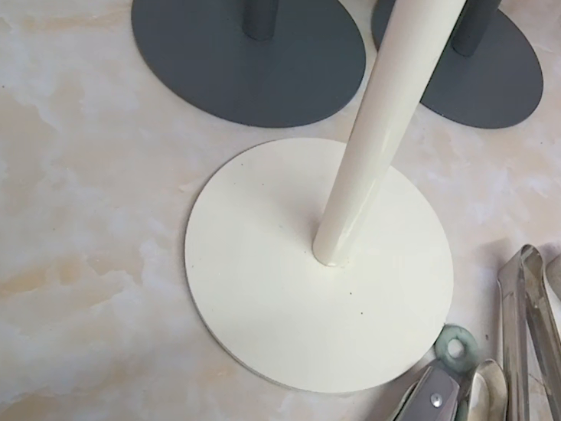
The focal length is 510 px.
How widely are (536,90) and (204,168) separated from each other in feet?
0.829

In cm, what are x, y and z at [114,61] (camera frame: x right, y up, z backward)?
(-8.3, 7.3, -31.2)

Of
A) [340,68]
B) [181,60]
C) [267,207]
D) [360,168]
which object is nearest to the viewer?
[360,168]

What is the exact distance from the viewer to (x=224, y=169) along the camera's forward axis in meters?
0.283

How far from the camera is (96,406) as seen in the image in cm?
22.1

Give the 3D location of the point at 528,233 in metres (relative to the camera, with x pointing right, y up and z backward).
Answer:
(0.157, -0.012, -0.299)

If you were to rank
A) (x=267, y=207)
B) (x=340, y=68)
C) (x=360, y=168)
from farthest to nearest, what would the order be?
(x=340, y=68) → (x=267, y=207) → (x=360, y=168)

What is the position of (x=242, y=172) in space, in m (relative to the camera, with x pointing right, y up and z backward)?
(-0.016, 0.018, -0.285)

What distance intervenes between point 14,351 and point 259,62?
0.624 feet

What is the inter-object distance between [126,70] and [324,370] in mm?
186

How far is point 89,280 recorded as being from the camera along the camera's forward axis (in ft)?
0.811

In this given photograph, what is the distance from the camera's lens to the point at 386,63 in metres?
0.162

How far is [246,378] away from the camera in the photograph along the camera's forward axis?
0.763ft

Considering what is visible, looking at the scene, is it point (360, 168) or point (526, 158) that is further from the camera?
point (526, 158)

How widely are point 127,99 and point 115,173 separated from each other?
1.75 inches

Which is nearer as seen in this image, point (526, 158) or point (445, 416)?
point (445, 416)

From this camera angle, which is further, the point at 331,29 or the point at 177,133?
the point at 331,29

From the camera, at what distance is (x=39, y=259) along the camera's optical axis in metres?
0.250

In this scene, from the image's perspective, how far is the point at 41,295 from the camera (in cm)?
24.2

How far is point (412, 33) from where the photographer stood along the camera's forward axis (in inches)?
5.86

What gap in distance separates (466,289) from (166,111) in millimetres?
186

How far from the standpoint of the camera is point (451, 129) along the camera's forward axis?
33.2cm

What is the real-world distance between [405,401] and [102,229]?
0.515 feet
